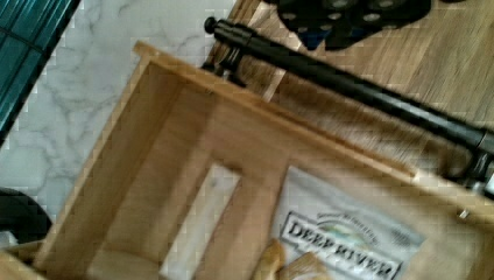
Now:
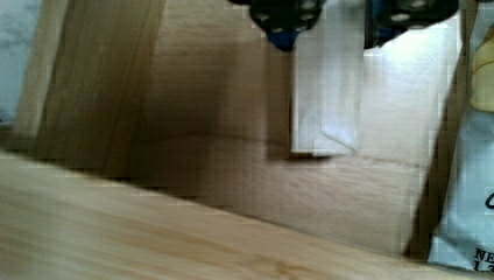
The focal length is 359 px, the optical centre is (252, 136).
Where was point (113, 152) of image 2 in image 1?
[83, 256]
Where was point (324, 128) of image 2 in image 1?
[172, 270]
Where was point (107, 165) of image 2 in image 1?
[78, 262]
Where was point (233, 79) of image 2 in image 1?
[151, 230]
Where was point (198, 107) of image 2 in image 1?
[131, 240]
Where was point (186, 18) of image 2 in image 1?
[137, 194]
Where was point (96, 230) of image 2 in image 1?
out of view
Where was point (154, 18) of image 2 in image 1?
[119, 195]
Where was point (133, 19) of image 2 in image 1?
[102, 203]
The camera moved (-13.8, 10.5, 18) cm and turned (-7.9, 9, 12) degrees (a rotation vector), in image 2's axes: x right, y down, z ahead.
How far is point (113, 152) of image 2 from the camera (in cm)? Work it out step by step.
In image 1: (83, 256)
Lens distortion: small
Without the rotation = (83, 256) rotated by (7.9, -9, -12) degrees = (44, 250)
Disparity in y = 250 - 152 = 98 px
Pixels from centre = 250 - 136 = 114 px
Depth = (focal length * move down - pixels from centre * move ahead) / disparity = (359 * 10.5 - 114 * 18) / 98 = (3769.5 - 2052) / 98 = 1717.5 / 98 = 17.5 cm
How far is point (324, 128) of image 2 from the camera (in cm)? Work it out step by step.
In image 1: (172, 270)
Lens distortion: small
Without the rotation = (172, 270) rotated by (7.9, -9, -12) degrees = (141, 240)
Disparity in x = 141 - 324 = -183 px
Pixels from centre = 141 - 252 = -111 px
Depth = (focal length * move right - pixels from centre * move ahead) / disparity = (359 * (-13.8) - (-111) * 18) / (-183) = (-4954.2 - (-1998)) / (-183) = -2956.2 / (-183) = 16.2 cm
